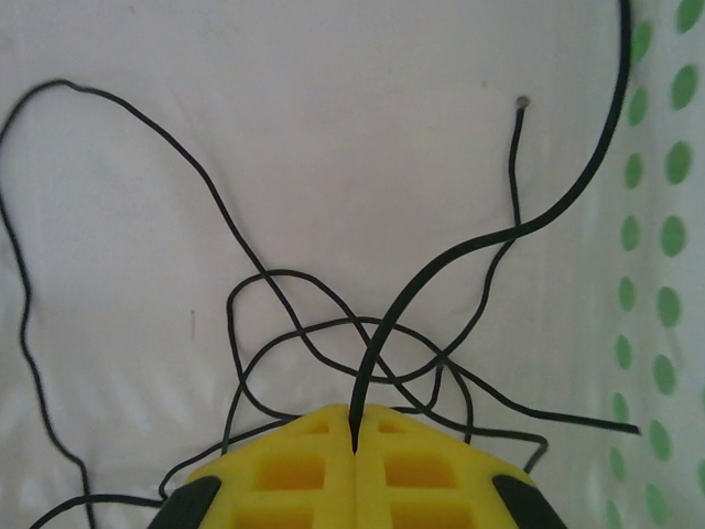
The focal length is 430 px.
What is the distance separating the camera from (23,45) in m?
0.139

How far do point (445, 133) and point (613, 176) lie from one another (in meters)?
0.046

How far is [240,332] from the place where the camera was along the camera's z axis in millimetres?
140

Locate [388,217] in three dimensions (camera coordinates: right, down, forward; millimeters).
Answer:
(12, -15, 130)

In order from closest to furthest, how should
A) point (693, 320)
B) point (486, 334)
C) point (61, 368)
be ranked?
point (693, 320), point (486, 334), point (61, 368)

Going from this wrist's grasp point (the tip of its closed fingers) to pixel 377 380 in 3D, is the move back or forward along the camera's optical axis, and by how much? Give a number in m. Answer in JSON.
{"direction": "forward", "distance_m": 0.041}

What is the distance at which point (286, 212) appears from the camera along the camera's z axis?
5.28 inches

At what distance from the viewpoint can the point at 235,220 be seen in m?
0.137

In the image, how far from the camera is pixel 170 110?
0.135 metres

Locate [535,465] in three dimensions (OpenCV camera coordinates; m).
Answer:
(0.057, 0.061, 0.131)

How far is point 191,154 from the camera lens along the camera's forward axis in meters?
0.136

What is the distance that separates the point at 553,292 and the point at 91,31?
163 millimetres

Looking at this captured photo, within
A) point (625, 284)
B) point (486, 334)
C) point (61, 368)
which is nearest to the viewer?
point (625, 284)

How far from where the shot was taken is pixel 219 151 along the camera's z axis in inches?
5.30

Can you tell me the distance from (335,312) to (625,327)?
78mm

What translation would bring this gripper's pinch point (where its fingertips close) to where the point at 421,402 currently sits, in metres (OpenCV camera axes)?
(0.022, 0.008, 0.042)

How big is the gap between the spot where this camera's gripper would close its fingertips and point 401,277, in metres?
0.052

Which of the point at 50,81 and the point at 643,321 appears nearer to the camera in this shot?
the point at 643,321

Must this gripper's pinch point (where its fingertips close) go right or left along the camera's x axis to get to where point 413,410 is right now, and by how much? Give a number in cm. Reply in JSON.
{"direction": "right", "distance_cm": 1.9}

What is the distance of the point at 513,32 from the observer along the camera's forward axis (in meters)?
0.120

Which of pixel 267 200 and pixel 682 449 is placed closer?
pixel 682 449

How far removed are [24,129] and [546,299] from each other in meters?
0.174

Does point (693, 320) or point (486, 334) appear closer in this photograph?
point (693, 320)

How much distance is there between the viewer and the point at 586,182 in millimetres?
118

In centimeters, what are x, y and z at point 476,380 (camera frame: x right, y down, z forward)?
(3.9, 3.5, 13.2)

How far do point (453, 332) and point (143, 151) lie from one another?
4.44 inches

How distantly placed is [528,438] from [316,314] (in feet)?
0.244
